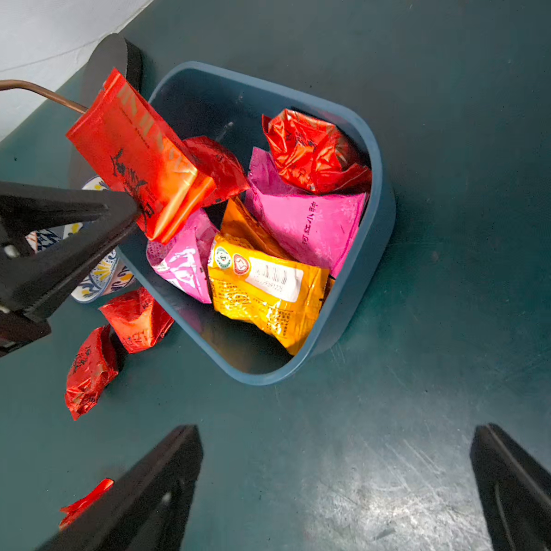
> How far should the end effector advance along its axis to be level with the flat red tea bag @ <134, 148>? Roughly is fine. Use a full sentence.
In the pointing direction, the distance still to close between the jaws and the flat red tea bag @ <134, 148> is 133 mm.
> Are my finger tips less than 80 mm off from the yellow tea bag @ <265, 287>? (yes/no)
No.
> I need to line up with the flat red tea bag @ <134, 148>. How far sideways? Roughly is fine. Use a full sentence.
Lining my fingers up with the flat red tea bag @ <134, 148> takes a sideways move of 113 mm to the left.
> Work out whether, in its camera frame, the gripper shifts up or down to point straight at the pink tea bags @ <307, 225>. Use a full sentence.
For the jaws to point directly at the pink tea bags @ <307, 225>, the camera frame direction is up.
> Tell me how far into the scene the pink tea bags @ <307, 225> sits, measured from the camera. Roughly is fine. Use a full sentence.
Measured from the camera, the pink tea bags @ <307, 225> is 207 mm away.
> Find the left/right offset of the pink tea bags @ <307, 225> relative to the tips of the gripper. Roughly is fine. Use a full sentence.
The lateral move that lines the hand up with the pink tea bags @ <307, 225> is 10 mm to the left.
> For the flat red tea bag @ <134, 148>, give the up-or-down offset from the gripper's boresight in the wrist image. Roughly is fine. Use a full sentence.
The vertical component of the flat red tea bag @ <134, 148>'s offset from the gripper axis, in the wrist image, is 67 mm up.
